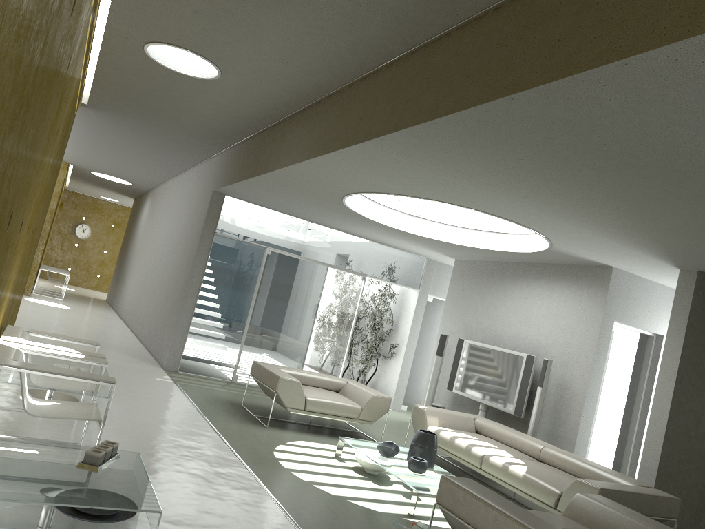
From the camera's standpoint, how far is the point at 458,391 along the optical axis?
8.67 metres

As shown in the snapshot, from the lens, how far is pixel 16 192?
2.55m

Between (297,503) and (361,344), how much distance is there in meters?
7.64

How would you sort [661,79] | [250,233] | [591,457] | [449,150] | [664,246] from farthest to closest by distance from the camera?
[250,233] > [591,457] > [664,246] > [449,150] > [661,79]

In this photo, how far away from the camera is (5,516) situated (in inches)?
107

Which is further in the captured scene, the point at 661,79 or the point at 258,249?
the point at 258,249

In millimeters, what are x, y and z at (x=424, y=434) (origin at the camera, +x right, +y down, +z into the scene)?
(676, 1602, 5738)

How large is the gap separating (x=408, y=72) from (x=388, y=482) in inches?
143

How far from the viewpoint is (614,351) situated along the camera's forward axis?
744 centimetres

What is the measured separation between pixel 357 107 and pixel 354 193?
1.79m

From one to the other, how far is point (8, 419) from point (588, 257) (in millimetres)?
5931

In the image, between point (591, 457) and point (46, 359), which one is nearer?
point (46, 359)

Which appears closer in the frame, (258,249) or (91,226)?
(258,249)

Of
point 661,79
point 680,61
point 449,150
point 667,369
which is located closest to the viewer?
point 680,61

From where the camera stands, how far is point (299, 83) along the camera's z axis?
17.8 feet

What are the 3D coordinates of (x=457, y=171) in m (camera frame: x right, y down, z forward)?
(0.82, -0.73, 4.79)

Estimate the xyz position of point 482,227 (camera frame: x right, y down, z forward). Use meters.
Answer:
(1.75, -0.49, 8.19)

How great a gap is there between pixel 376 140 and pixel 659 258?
11.2 feet

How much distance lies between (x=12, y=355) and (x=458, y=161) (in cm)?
325

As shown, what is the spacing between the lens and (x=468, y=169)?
15.2ft

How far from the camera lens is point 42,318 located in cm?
1104

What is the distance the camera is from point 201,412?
6584 mm

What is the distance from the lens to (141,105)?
7.59 meters
